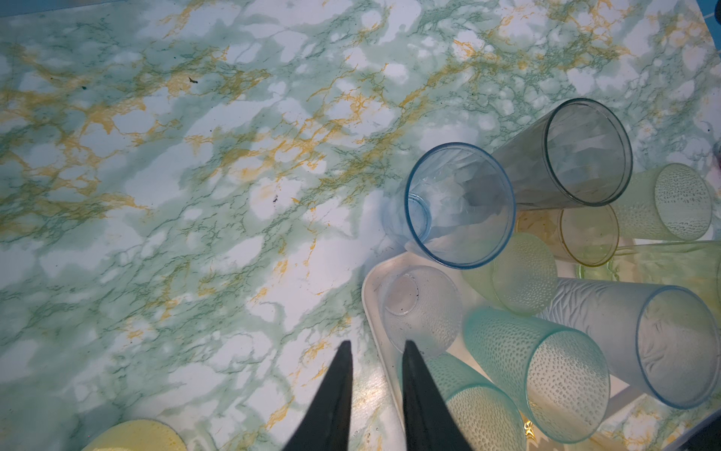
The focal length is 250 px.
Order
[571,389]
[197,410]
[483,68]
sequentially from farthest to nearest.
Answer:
[483,68]
[197,410]
[571,389]

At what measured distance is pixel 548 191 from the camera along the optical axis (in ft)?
0.673

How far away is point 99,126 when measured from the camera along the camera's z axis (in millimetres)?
264

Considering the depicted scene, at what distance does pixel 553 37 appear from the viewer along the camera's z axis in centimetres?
38.5

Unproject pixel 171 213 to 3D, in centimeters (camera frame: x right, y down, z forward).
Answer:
(-21.7, 0.4, 26.7)

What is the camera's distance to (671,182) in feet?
0.860

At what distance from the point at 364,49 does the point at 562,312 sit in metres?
0.359

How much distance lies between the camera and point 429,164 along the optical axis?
7.49 inches

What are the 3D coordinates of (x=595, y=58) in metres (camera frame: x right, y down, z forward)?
(0.344, -0.222, 0.395)

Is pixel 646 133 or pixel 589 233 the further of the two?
pixel 646 133

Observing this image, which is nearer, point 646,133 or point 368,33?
point 368,33

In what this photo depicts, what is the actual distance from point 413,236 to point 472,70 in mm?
292

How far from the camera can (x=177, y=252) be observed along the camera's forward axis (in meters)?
0.264

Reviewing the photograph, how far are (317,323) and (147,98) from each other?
0.973 ft

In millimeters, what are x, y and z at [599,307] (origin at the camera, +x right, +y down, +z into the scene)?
(192, 79, 217)

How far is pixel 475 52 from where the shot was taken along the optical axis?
357 millimetres

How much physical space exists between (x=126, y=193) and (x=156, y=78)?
0.401 feet

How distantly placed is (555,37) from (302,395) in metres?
0.570

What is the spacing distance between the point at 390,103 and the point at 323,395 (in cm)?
31.4

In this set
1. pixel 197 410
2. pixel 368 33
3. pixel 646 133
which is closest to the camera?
pixel 197 410

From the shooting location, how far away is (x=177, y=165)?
273 mm

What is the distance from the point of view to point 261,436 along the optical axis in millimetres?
258

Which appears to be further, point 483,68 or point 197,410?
point 483,68
